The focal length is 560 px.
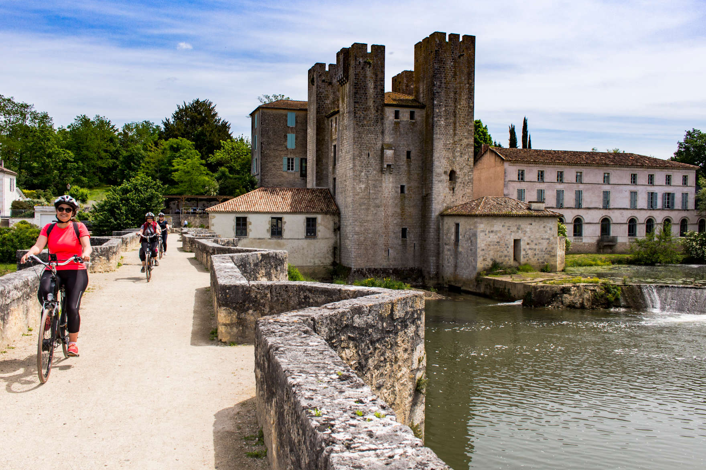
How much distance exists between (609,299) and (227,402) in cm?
2562

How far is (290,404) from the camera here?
11.7 ft

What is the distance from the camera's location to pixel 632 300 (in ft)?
89.6

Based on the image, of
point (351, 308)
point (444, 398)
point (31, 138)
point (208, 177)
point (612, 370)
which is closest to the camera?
point (351, 308)

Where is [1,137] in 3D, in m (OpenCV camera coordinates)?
(-42.70, -11.89, 66.43)

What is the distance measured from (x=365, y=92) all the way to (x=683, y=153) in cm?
4581

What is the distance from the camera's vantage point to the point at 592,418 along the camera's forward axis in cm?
1220

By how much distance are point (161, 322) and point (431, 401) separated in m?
6.81

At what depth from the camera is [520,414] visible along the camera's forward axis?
1235 centimetres

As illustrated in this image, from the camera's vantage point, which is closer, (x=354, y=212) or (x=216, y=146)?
(x=354, y=212)

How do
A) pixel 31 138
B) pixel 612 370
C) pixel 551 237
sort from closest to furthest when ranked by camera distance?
pixel 612 370
pixel 551 237
pixel 31 138

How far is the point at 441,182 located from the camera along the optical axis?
113ft

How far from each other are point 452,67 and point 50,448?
1314 inches

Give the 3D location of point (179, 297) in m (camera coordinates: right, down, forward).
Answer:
(-3.60, 1.29, 11.46)

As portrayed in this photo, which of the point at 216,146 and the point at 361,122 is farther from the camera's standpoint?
the point at 216,146

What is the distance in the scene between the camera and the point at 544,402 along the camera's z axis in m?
13.2

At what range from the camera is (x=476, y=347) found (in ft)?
61.3

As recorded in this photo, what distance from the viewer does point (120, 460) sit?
4278mm

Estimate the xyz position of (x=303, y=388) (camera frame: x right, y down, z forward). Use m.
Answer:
(-0.32, 0.99, 3.58)

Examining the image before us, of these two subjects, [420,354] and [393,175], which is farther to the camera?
[393,175]

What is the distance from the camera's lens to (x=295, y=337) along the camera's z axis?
4.91 metres

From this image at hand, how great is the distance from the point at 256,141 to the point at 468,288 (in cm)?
2289

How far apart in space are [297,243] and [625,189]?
30938 mm
